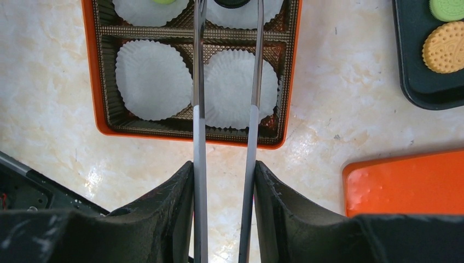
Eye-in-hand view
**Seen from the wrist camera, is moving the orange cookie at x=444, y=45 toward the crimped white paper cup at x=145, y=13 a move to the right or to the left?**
Left

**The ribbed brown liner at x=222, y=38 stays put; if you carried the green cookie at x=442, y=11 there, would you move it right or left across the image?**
Left

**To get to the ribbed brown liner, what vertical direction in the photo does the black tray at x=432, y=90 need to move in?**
Up

